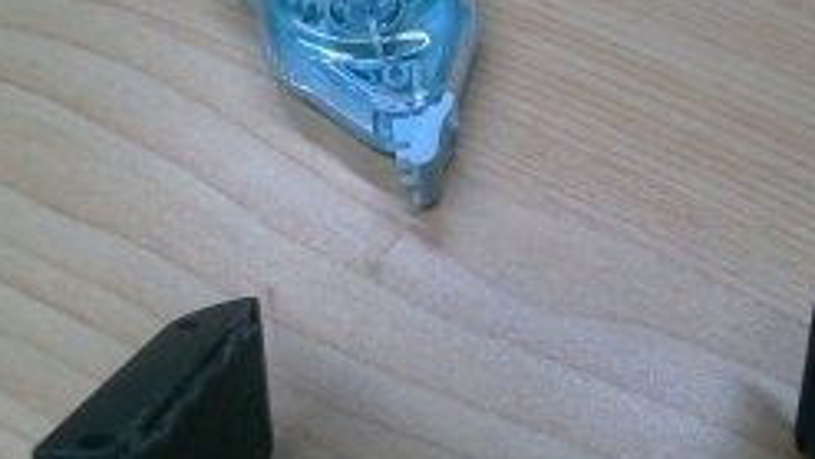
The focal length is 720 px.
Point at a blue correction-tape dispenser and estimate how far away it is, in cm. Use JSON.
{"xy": [351, 14], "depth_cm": 13.0}
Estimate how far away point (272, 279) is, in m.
0.12
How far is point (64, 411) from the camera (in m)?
0.10
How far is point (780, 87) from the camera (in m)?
0.14
